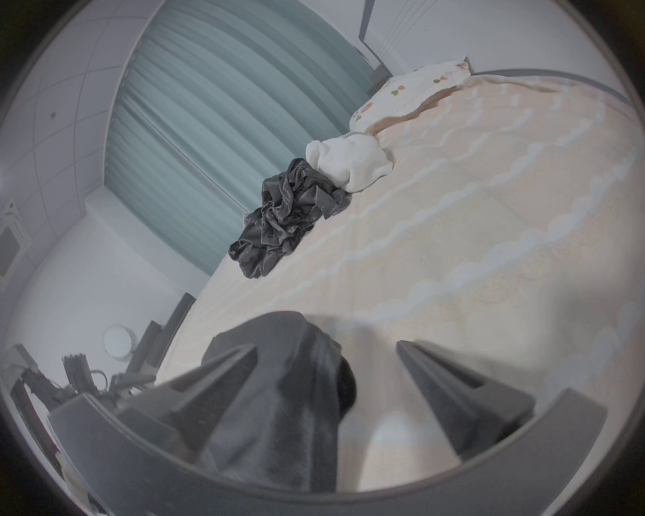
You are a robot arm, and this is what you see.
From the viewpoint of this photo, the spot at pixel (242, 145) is one hundred twenty-seven centimetres away.
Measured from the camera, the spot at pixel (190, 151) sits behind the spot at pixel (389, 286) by one hundred fifteen centimetres.
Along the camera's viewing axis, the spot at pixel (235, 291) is forty-seven centimetres out.
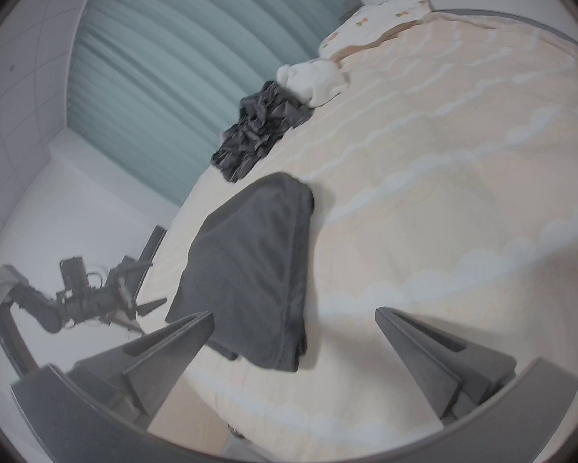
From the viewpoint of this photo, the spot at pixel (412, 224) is ten centimetres away.
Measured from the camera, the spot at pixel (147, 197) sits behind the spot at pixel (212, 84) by one hundred ten centimetres.
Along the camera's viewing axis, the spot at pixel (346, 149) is nineteen centimetres out.
